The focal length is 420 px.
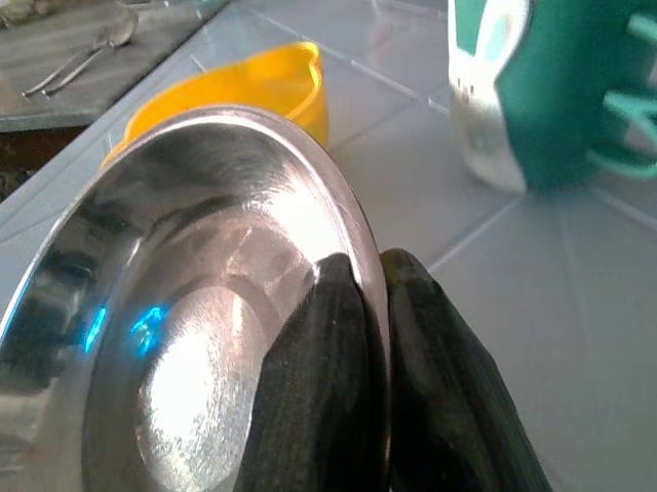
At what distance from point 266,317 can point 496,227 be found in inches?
4.72

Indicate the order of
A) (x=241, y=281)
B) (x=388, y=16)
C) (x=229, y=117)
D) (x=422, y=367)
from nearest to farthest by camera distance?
1. (x=422, y=367)
2. (x=229, y=117)
3. (x=241, y=281)
4. (x=388, y=16)

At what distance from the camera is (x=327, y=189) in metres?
0.090

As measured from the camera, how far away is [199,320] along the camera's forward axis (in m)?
0.146

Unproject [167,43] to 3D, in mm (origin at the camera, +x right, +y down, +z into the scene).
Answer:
(-201, -250, 526)

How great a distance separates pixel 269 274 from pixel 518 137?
11.4 centimetres

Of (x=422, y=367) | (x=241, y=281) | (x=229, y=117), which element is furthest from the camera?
(x=241, y=281)

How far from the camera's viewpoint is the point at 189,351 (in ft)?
0.470

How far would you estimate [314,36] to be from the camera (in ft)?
1.388

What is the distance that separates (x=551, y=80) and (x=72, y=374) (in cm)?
20.8

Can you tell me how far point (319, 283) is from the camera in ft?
0.247

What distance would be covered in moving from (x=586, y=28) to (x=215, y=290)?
0.149 m

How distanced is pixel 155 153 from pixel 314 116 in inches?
2.81

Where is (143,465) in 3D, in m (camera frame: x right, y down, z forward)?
(-0.059, 0.074, 0.134)

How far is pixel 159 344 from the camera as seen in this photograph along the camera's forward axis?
15.5 cm

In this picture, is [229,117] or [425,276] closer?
[425,276]

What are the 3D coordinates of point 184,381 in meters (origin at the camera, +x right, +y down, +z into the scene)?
(-0.047, 0.048, 0.139)

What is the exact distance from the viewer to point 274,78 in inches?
10.18

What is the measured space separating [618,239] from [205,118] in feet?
0.557

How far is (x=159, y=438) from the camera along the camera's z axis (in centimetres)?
13.5

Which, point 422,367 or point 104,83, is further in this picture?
point 104,83

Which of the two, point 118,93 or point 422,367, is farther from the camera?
point 118,93

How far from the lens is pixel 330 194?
0.291ft
